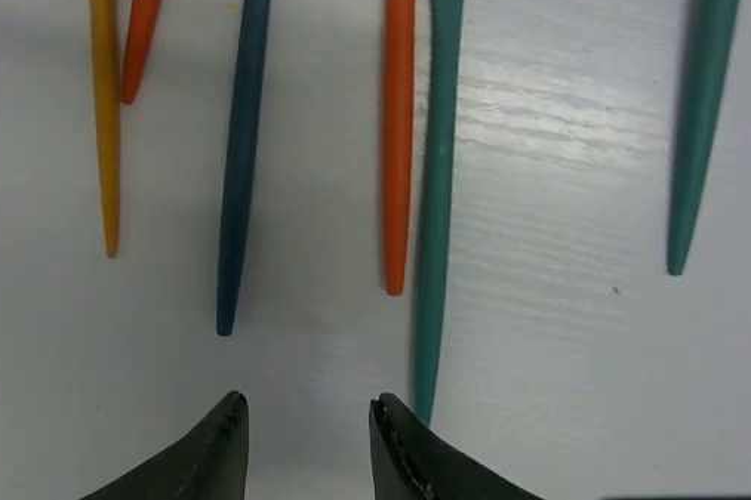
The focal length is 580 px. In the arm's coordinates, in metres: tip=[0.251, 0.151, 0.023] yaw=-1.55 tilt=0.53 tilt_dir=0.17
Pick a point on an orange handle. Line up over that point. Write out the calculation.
Orange handle: at (147, 3)
Going straight down, the gripper lands at: (320, 351)
Offset right in the image ~ -0.044 m
Offset up in the image ~ 0.099 m
Image right, in the arm's axes = (cos(yaw), sin(yaw)) = (cos(-1.55), sin(-1.55)) = (0.021, -1.000)
Image up, in the arm's axes = (-sin(yaw), cos(yaw)) = (1.000, 0.021)
Move = offset right * image right + offset up * image up = -0.044 * (0.021, -1.000) + 0.099 * (1.000, 0.021) = (0.098, 0.046) m
Goal = tip + move = (0.251, 0.151) + (0.098, 0.046) = (0.349, 0.197) m
Distance to move = sqrt(0.098**2 + 0.046**2) = 0.108 m
Lined up before the move (within 0.02 m)? 0.108 >= 0.02, so no
